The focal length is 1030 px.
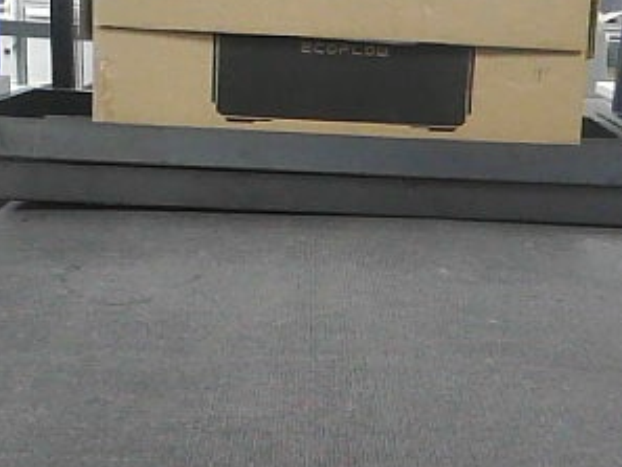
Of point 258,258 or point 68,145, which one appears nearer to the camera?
point 258,258

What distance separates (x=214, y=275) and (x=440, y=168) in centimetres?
26.7

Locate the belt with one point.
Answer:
(562,369)

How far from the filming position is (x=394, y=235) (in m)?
0.89

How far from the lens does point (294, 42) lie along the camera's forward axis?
937mm

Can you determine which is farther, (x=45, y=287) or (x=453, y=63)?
(x=453, y=63)

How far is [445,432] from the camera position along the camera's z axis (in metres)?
0.52

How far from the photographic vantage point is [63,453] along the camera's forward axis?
490 millimetres

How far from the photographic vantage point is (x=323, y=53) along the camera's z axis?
36.96 inches

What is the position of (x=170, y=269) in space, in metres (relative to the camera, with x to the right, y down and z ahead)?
(-0.105, 0.027, 0.776)

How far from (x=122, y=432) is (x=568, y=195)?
56.2cm

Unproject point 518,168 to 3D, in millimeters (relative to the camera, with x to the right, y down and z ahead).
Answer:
(188, -59, 933)

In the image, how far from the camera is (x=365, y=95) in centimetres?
94.5

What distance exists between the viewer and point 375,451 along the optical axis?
19.65 inches

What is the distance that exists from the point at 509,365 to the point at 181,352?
0.645 feet

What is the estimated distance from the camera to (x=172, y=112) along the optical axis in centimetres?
94.4

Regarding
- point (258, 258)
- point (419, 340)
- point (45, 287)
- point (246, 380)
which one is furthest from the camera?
point (258, 258)

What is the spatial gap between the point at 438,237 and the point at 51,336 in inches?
14.75
